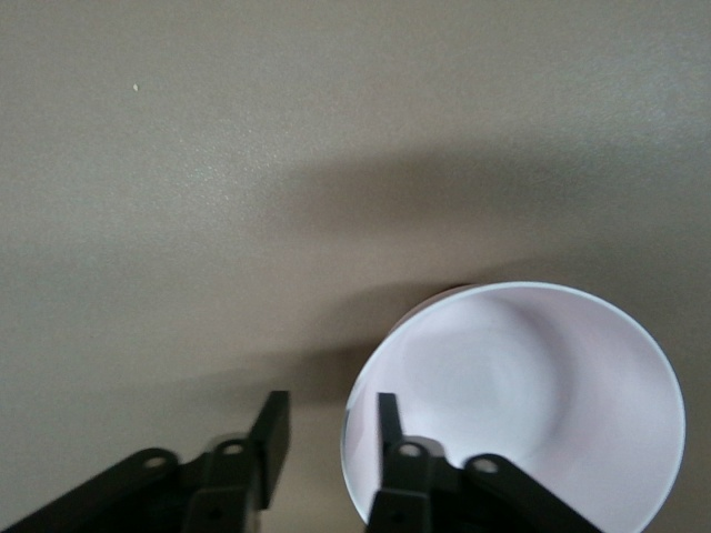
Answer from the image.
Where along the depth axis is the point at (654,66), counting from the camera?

16.4 centimetres

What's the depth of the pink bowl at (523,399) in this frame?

19.0 centimetres

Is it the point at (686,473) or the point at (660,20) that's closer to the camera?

The point at (660,20)

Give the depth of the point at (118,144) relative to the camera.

16.9 centimetres

